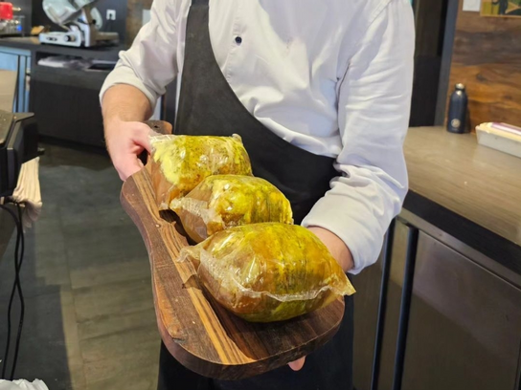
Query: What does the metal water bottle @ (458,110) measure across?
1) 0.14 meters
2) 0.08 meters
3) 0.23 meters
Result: 2
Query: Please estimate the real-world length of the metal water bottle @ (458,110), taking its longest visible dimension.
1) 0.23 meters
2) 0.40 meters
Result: 1
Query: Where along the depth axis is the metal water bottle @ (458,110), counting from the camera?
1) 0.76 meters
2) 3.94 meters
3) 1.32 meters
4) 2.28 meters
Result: 2
